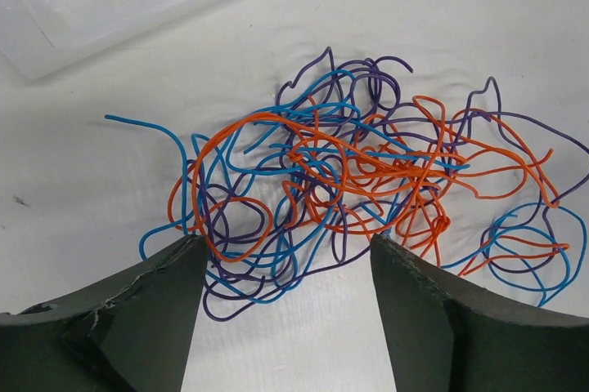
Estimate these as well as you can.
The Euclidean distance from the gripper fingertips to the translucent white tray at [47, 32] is 15 cm.
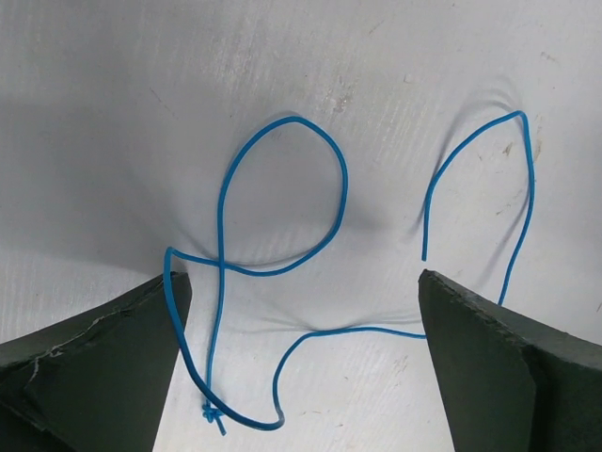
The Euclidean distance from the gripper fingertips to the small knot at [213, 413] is 9 cm.
